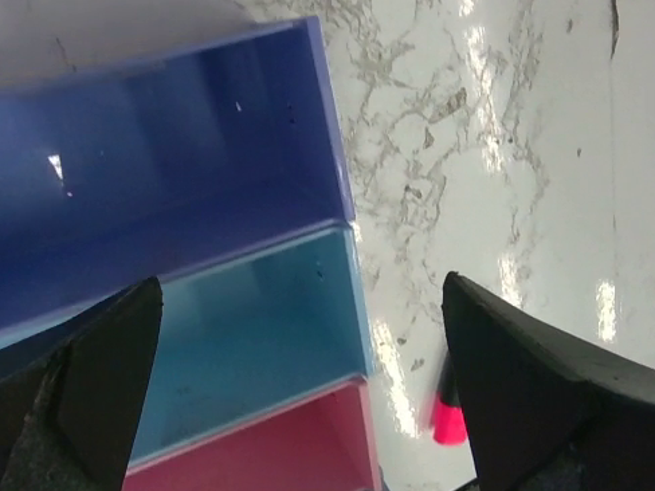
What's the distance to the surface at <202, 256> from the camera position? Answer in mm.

193 millimeters

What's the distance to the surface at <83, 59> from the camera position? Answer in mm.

210 millimeters

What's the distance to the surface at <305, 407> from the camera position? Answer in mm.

313 millimeters

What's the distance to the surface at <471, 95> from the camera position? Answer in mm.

289 millimeters

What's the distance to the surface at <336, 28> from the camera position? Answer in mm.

246 millimeters

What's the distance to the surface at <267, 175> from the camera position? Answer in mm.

259 millimeters

